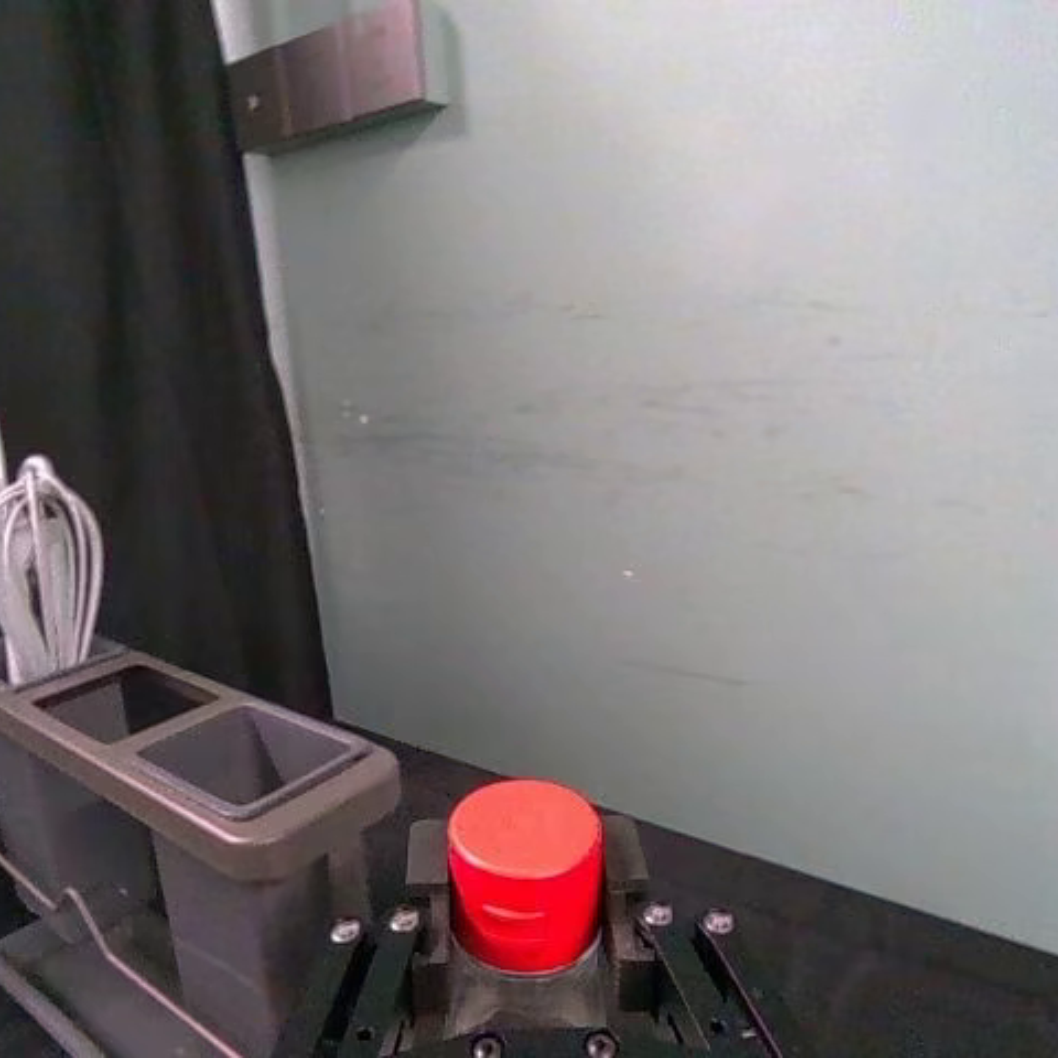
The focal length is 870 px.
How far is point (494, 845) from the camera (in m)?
0.140
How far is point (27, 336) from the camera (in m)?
0.872
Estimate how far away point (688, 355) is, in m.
0.724
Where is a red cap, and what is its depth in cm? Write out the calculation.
Pixel: (527, 876)
Edge pixels: (526, 781), (526, 973)
Apparent size = 973 - 781 = 192 px
True size: about 3.0 cm
Distance from the camera = focal length * true size / apparent size = 870 * 3.0 / 192 = 13.6 cm
